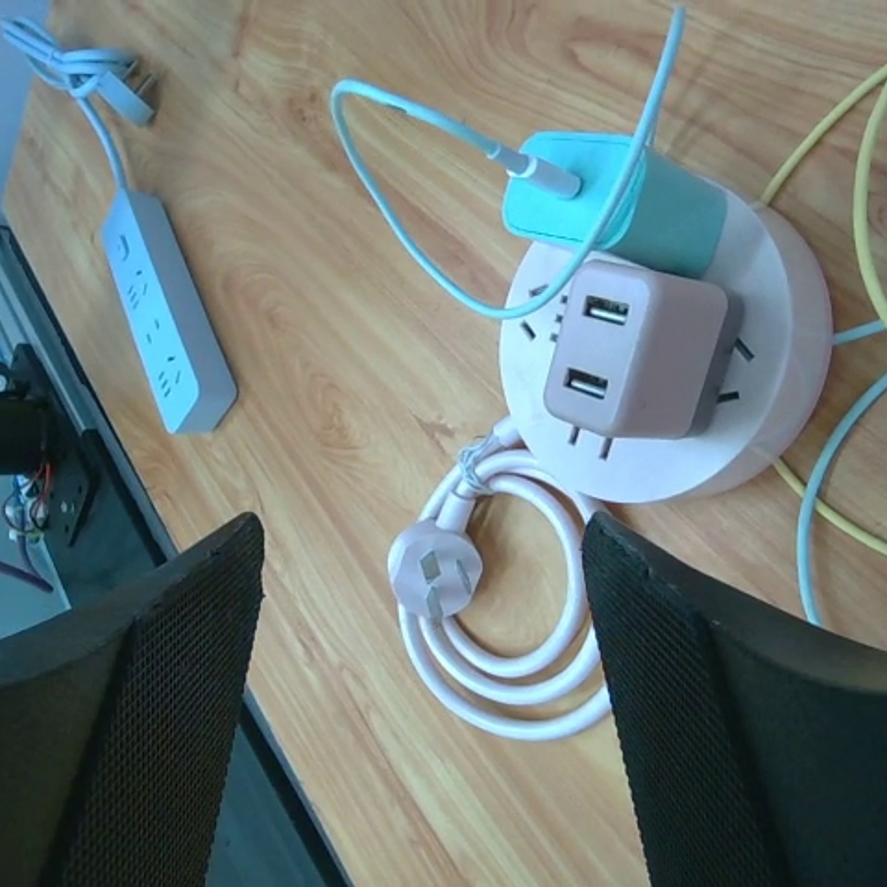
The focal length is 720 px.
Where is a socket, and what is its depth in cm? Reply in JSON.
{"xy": [189, 377], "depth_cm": 39.8}
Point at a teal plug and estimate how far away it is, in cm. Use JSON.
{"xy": [666, 230], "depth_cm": 17.6}
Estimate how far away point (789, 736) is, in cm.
6.6
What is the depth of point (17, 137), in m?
0.717
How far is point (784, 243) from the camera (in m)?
0.187
